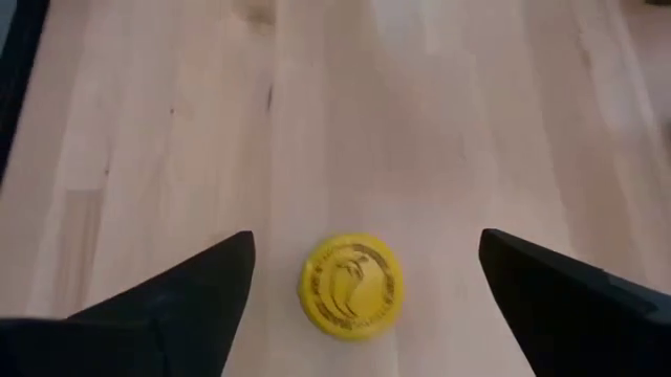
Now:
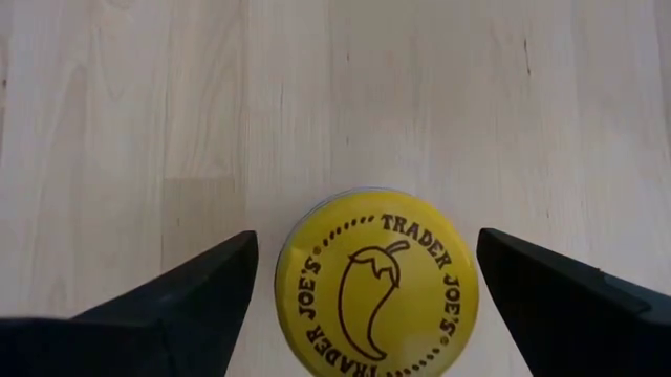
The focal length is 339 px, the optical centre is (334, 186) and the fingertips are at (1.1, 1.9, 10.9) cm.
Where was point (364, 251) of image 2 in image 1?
[344, 262]
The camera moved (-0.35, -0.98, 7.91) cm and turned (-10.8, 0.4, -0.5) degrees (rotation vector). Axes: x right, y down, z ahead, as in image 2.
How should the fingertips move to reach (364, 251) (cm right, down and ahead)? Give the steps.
Same point in image 1: (344, 262)
Lens distortion: small
Without the rotation = (344, 262) rotated by (10.8, -0.4, 0.5) degrees = (341, 197)
Disparity in y = 197 - 251 = -54 px
Pixels from centre = 197 - 186 = 11 px
Depth = (focal length * move down - pixels from centre * move ahead) / disparity = (339 * (-0.98) - 11 * 7.91) / (-54) = (-332.22 - 87.01) / (-54) = -419.23 / (-54) = 7.8 cm
Right of the camera = (x - centre x) * depth / focal length = (364 - 334) * 7.8 / 339 = 0.7 cm
Down from the camera = (y - centre y) * depth / focal length = (251 - 186) * 7.8 / 339 = 1.5 cm
Offset = (right, down, depth) - fingertips = (0.7, 1.5, 7.8) - (1.1, 1.9, 10.9) = (-0.4, -0.4, -3.1) cm
If I closed now, would that point be between the fingertips? maybe
